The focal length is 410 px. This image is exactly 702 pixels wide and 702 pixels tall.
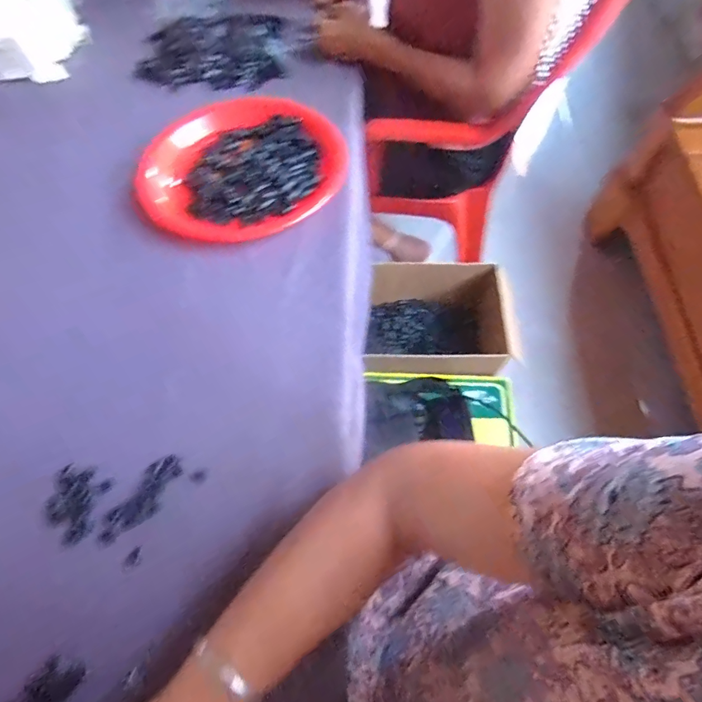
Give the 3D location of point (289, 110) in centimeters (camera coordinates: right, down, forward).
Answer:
(-8.9, -34.8, 59.6)

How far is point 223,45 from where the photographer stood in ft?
2.307

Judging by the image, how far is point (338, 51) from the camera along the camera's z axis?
66.2cm

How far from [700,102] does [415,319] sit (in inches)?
36.64

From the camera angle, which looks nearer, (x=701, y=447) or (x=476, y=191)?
(x=701, y=447)

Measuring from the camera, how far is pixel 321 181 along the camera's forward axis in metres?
0.537

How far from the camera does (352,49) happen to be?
652 mm

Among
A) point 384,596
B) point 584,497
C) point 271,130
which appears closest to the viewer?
point 584,497

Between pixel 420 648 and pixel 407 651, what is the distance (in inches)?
0.47

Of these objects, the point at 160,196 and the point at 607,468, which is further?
the point at 160,196

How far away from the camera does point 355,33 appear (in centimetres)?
63.8

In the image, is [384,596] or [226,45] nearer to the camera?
[384,596]

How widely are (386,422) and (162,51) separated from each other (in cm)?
75.7

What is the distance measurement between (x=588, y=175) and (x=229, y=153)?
134.7 centimetres

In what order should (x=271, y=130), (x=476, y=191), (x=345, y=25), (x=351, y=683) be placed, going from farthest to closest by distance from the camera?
(x=476, y=191) > (x=345, y=25) > (x=271, y=130) > (x=351, y=683)

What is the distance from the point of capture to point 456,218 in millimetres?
862

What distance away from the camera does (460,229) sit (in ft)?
2.908

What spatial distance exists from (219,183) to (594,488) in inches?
20.51

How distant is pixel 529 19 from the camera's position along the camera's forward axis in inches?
20.36

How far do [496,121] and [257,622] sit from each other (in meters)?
0.706

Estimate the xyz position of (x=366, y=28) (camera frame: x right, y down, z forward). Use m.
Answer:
(0.024, -0.493, 0.628)

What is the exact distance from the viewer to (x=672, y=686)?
0.468ft

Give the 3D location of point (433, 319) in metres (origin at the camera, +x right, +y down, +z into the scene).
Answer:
(0.203, -0.077, 1.008)
